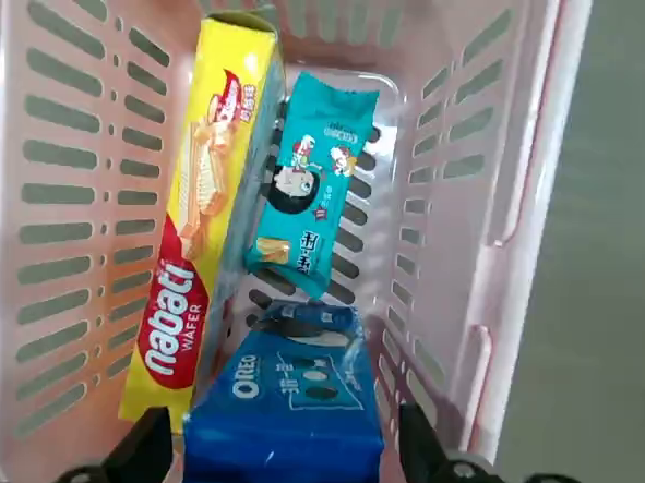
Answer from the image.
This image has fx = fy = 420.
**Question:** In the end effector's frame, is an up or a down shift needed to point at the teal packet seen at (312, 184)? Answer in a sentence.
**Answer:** For pointing at the teal packet seen at (312, 184), the required vertical shift in gripper coordinates is up.

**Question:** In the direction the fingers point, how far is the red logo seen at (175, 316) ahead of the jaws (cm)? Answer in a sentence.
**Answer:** Looking down the gripper's axis, the fingertips are behind the red logo seen at (175, 316) by 4.5 centimeters.

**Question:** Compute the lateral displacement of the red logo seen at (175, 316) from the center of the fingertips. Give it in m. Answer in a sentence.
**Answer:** Centering the tool tip on the red logo seen at (175, 316) calls for a sideways translation of 0.055 meters left.

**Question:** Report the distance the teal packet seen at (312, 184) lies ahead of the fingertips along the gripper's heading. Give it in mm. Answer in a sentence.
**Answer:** The remaining forward travel before the fingers are even with the teal packet seen at (312, 184) is 101 millimeters.

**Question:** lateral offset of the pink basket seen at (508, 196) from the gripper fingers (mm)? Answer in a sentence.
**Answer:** The lateral move that lines the hand up with the pink basket seen at (508, 196) is 72 millimeters right.

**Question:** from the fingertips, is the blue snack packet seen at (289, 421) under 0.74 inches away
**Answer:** No

